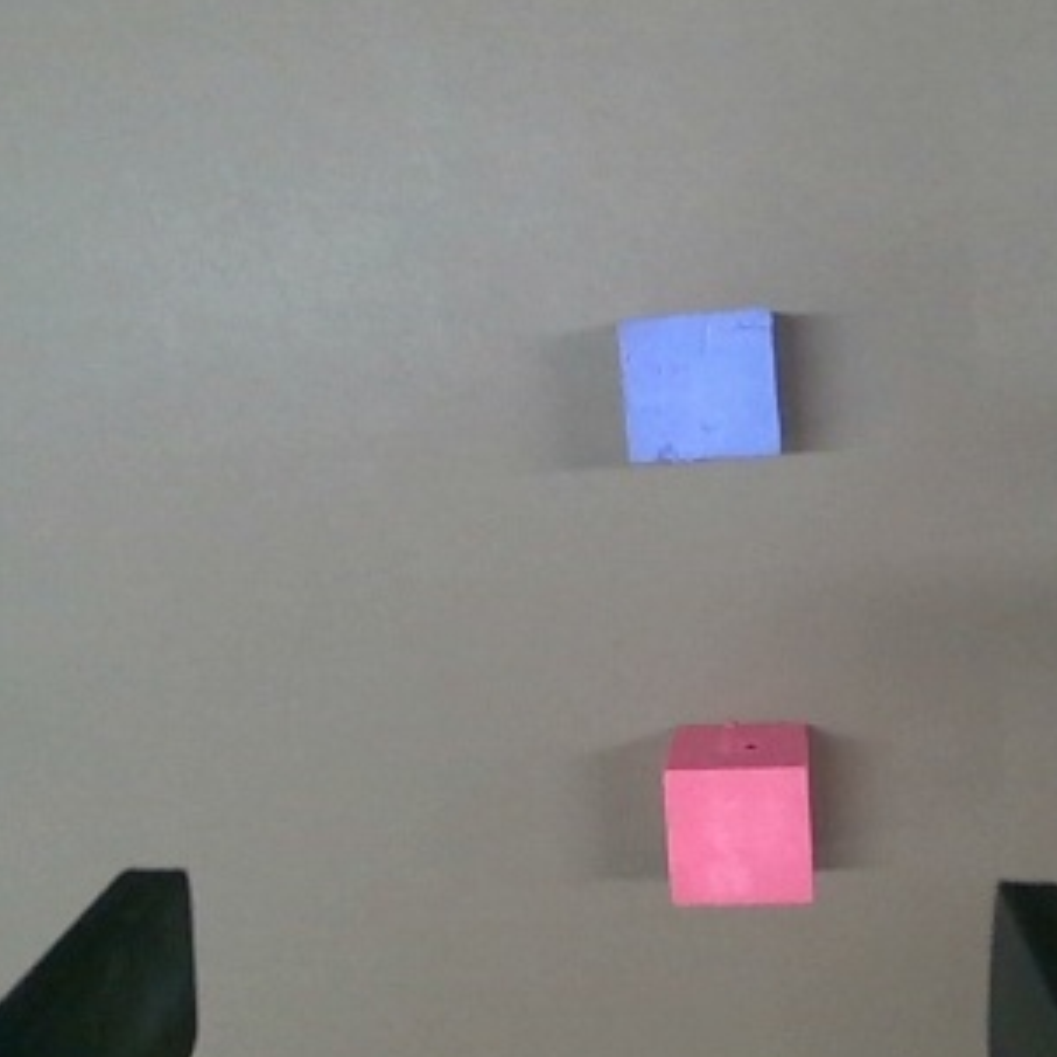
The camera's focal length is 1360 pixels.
the block at [733, 782] aperture needed (meters): 0.060
